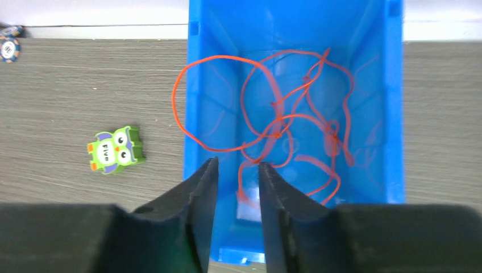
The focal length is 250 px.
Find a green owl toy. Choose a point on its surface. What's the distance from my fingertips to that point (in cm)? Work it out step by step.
Where the fingertips would meet: at (237, 165), depth ≈ 14.9 cm
Green owl toy: at (116, 150), depth ≈ 30.9 cm
Forward = object depth - fingertip depth = 30.9 - 14.9 = 16.0 cm
Right of the fingertips ≈ -15.6 cm
Down from the fingertips ≈ 0.0 cm
Distance = sqrt(forward^2 + right^2 + down^2) = sqrt(16.0^2 + (-15.6)^2 + 0.0^2) = 22.3 cm
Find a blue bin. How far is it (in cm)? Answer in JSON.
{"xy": [248, 28], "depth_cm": 23.7}
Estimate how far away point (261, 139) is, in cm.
28.3
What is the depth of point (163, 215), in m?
0.066
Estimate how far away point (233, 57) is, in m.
0.261
